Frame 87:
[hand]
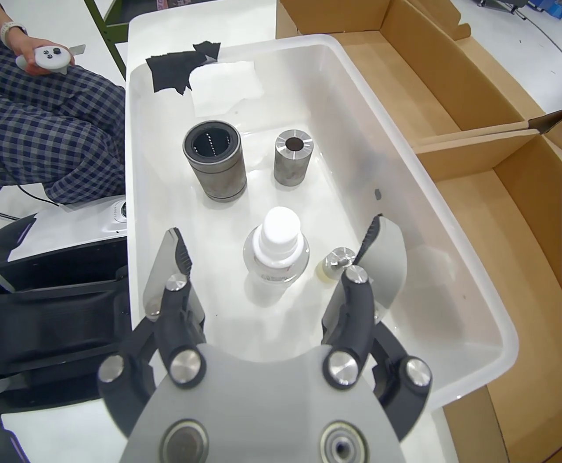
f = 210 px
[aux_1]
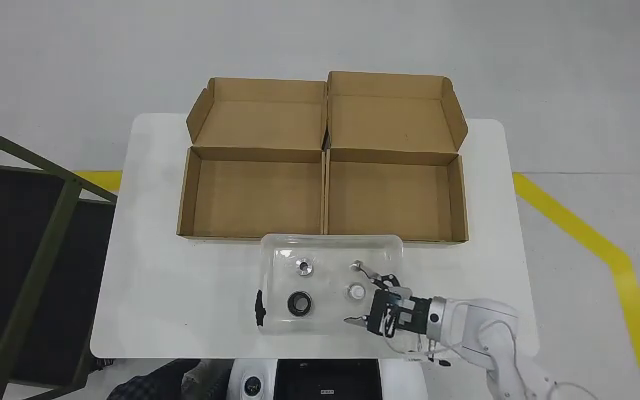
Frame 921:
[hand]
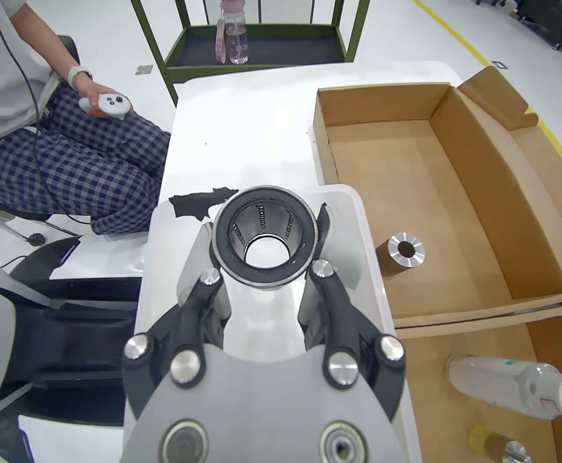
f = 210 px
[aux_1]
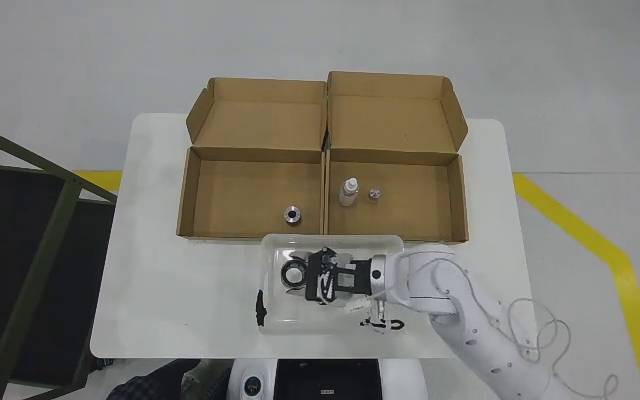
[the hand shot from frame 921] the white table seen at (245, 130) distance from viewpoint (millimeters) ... 373
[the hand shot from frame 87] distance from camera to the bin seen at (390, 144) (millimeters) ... 153
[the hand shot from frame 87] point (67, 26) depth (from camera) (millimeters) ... 1393
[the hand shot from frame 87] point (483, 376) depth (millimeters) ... 101
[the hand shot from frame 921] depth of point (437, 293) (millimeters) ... 237
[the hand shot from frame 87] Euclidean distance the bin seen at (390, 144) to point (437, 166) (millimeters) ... 105
